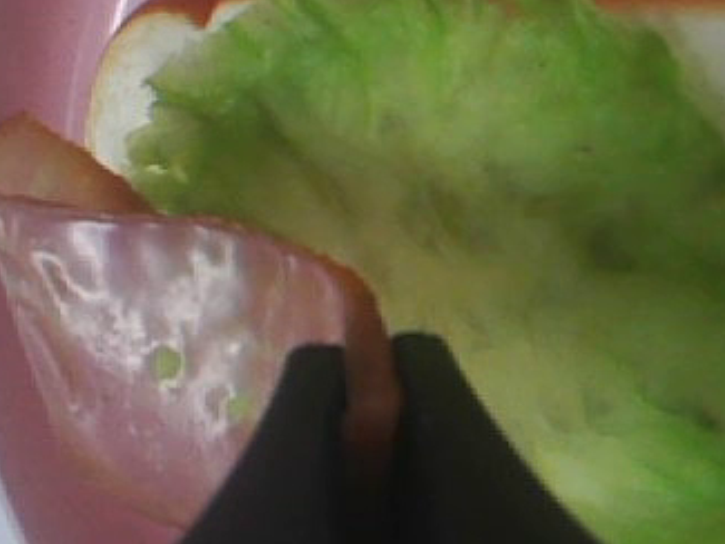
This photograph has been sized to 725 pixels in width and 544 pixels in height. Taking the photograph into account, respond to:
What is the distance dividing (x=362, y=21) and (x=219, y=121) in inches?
1.31

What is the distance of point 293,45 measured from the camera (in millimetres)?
162

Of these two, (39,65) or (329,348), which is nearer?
(329,348)

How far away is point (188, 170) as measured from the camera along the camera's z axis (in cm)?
18.1

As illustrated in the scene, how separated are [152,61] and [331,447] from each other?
106mm

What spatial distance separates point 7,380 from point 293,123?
0.313 feet

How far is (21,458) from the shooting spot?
0.749 ft

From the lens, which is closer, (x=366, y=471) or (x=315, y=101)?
(x=366, y=471)

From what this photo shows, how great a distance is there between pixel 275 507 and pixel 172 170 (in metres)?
0.104

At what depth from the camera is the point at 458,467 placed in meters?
0.093

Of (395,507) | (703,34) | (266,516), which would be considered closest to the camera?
(266,516)

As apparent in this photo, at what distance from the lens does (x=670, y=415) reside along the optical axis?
142 millimetres

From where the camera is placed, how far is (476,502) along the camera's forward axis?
0.088 metres

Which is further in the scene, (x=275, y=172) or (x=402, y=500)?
(x=275, y=172)

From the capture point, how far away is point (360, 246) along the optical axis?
0.164 meters

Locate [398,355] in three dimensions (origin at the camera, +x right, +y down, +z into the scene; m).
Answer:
(0.004, 0.008, 0.115)

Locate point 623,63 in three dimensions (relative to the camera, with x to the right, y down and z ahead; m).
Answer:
(0.032, -0.025, 0.134)

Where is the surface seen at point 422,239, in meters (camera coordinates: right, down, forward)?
(0.008, -0.005, 0.157)

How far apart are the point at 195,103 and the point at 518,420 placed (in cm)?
7.0

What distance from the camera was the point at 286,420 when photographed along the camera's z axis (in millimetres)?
101

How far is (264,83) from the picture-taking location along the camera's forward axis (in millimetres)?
168

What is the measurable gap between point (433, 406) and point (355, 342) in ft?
0.060

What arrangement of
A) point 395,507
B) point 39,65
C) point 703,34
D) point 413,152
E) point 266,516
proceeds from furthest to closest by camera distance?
point 39,65 → point 413,152 → point 703,34 → point 395,507 → point 266,516
